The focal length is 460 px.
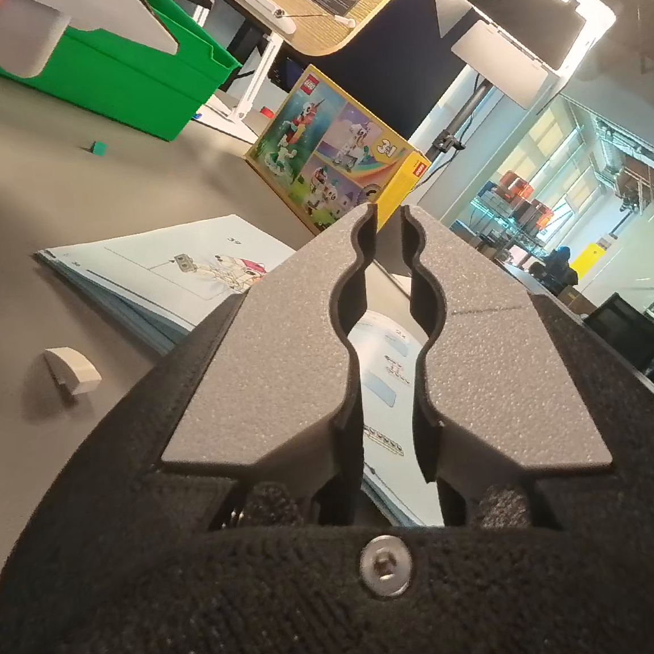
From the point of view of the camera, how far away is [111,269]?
0.790 ft

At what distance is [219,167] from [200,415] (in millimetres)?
455

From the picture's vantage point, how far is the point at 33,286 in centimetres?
21.6

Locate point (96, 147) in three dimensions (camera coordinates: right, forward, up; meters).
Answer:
(-0.162, 0.335, 0.132)

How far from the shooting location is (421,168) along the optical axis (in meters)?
0.459

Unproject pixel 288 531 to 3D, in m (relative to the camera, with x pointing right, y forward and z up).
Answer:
(-0.004, 0.059, -0.023)

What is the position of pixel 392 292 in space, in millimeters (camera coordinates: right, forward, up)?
(78, 516, 44)

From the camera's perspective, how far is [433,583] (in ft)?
0.174

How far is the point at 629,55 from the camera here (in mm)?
4067

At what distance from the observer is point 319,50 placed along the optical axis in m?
0.527

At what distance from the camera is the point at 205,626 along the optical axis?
0.054 metres

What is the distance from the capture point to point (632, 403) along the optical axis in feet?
0.228

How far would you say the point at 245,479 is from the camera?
0.070 m
